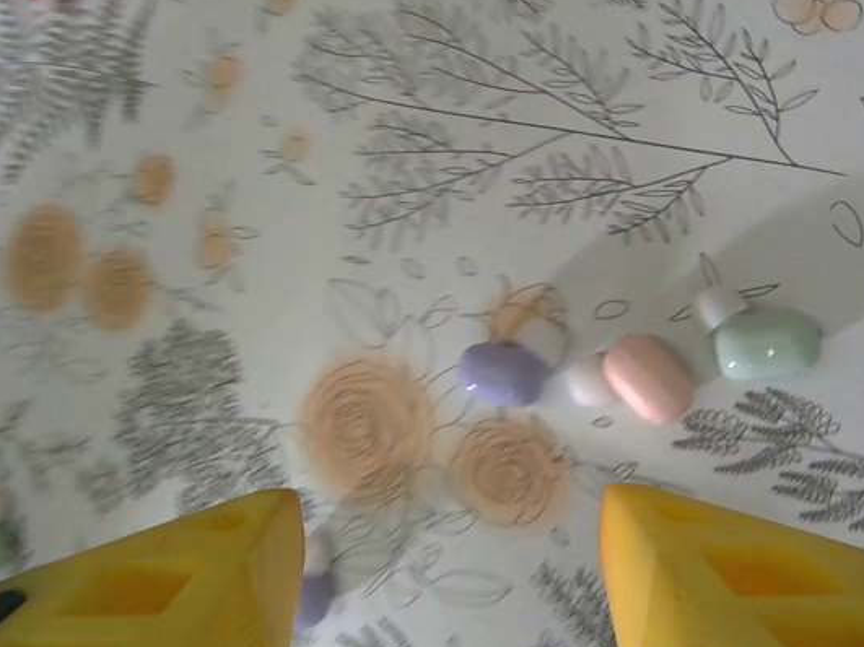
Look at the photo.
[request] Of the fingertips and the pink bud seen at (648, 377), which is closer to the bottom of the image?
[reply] the fingertips
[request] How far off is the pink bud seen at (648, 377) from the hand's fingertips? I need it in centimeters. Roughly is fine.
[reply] 7 centimeters
